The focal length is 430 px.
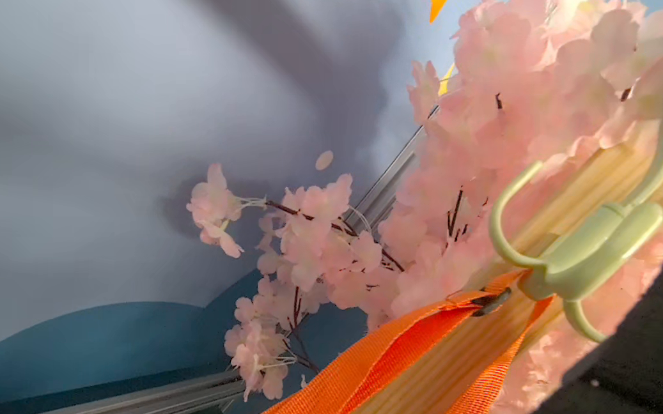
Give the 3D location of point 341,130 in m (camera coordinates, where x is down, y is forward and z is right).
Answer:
(-0.071, 0.456, 0.010)

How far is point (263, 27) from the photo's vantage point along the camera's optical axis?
0.310 m

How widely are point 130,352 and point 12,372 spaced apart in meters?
0.116

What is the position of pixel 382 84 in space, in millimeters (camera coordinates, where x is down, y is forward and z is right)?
(-114, 453, 51)

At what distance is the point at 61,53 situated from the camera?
0.232 metres

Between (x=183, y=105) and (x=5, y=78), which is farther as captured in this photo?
(x=183, y=105)

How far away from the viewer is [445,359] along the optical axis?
21.7 cm

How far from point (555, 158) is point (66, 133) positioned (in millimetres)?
280

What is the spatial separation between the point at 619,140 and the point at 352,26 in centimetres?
22.7

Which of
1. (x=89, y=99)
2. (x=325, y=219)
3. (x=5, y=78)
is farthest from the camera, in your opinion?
(x=325, y=219)

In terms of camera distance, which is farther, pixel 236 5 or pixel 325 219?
pixel 325 219

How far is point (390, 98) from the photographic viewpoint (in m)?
0.478

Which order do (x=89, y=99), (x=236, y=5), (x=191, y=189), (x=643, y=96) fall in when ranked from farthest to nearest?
1. (x=191, y=189)
2. (x=236, y=5)
3. (x=89, y=99)
4. (x=643, y=96)

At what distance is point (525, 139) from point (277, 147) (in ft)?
0.709

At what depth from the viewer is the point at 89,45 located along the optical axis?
0.240 meters

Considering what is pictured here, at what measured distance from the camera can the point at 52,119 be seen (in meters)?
0.250

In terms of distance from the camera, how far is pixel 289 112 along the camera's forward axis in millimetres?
384

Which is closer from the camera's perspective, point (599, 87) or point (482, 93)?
point (599, 87)

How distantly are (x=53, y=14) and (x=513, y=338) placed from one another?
274 millimetres

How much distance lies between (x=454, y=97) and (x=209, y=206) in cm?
18.8

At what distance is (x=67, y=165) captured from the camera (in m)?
0.274

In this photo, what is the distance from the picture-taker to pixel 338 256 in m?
0.335

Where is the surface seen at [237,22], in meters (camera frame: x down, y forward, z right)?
(-0.109, 0.292, -0.061)
